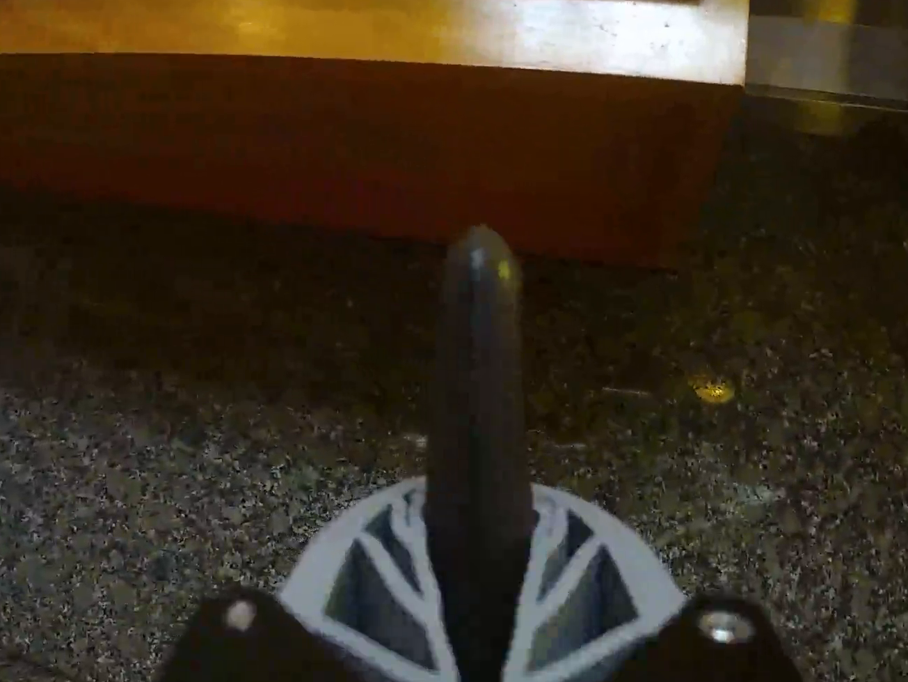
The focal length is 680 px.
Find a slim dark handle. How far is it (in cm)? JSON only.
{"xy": [475, 506], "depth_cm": 10.0}
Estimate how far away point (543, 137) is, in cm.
39.7
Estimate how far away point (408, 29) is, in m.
0.350
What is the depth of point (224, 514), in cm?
58.2
